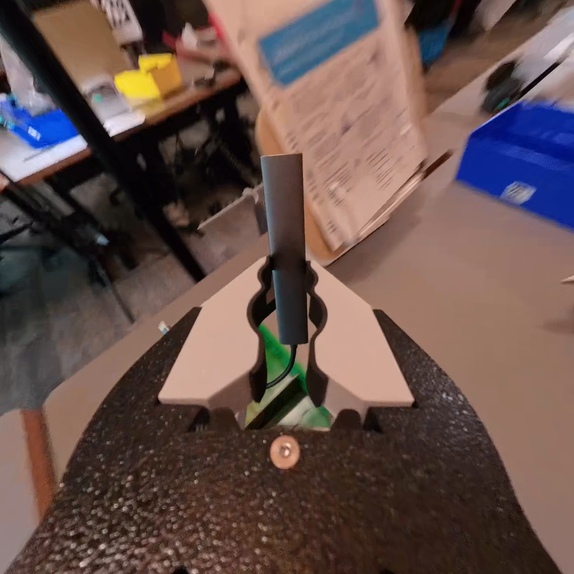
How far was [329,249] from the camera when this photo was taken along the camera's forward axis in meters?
0.391

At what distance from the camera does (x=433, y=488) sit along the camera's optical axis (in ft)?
0.148

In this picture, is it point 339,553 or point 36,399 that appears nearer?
point 339,553

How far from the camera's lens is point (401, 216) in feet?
1.808

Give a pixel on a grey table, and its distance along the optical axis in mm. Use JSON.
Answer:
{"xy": [435, 310], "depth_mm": 419}

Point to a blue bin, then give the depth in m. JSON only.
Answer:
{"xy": [521, 155], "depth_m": 0.449}

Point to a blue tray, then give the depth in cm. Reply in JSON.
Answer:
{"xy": [43, 127], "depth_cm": 106.8}

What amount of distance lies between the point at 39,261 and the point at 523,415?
2609 millimetres

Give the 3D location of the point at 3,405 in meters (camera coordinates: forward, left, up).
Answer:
(1.207, 1.420, -0.594)

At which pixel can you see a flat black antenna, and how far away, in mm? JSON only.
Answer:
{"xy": [285, 248], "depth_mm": 137}

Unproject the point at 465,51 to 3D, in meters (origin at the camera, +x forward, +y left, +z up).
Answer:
(2.662, -1.968, 2.606)

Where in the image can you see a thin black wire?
(292, 359)

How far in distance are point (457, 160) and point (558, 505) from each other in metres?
0.693

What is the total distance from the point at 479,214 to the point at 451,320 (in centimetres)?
27.8

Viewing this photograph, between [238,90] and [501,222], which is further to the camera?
[238,90]

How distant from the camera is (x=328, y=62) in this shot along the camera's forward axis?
1.030ft

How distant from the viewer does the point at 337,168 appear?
0.361 meters

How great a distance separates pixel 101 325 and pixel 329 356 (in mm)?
1717

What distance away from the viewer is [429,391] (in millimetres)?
66

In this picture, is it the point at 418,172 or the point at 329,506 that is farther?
the point at 418,172

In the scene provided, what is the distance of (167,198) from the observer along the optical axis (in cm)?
173.8

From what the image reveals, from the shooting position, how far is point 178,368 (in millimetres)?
72
